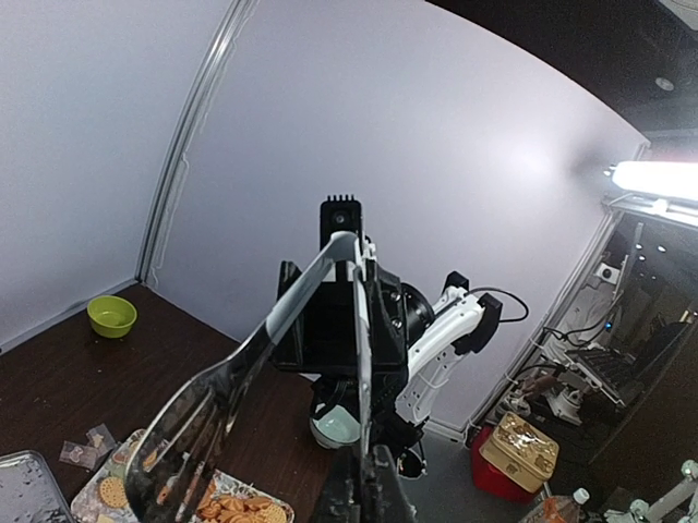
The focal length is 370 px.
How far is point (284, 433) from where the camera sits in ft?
2.22

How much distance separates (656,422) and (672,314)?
0.90 meters

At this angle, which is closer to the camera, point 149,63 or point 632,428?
point 149,63

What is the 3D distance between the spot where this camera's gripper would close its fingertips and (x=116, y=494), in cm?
51.1

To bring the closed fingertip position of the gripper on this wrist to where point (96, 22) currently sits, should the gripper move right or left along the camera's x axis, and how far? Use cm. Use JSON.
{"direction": "left", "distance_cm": 42.8}

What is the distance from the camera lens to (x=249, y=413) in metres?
0.68

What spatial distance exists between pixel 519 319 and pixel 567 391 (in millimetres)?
793

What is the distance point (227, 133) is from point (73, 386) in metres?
0.65

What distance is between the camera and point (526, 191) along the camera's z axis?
2.445 ft

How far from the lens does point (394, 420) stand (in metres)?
0.67

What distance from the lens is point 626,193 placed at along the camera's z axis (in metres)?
0.64

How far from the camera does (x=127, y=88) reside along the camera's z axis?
556 millimetres

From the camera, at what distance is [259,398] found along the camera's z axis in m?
0.74

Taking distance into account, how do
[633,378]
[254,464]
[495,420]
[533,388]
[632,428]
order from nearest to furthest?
[254,464] < [633,378] < [495,420] < [533,388] < [632,428]

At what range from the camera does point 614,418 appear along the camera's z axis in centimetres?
237.3

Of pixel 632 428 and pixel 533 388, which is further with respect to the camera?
pixel 632 428

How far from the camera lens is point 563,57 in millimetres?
1570

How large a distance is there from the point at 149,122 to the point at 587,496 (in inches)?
47.03

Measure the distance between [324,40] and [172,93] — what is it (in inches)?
14.47

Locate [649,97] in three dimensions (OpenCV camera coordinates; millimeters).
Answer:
(1604, -968, 1430)

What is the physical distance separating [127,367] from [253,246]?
0.42m

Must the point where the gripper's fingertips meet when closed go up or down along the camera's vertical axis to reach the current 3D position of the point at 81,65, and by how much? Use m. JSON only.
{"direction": "up", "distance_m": 0.394}

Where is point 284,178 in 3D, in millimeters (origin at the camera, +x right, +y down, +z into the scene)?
(-173, -219, 820)

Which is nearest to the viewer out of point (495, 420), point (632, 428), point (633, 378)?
point (633, 378)

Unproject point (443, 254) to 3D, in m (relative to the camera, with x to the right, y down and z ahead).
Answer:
(0.191, -0.042, 0.815)

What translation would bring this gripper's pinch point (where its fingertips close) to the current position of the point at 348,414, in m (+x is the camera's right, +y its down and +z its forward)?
(-0.023, 0.252, 0.657)
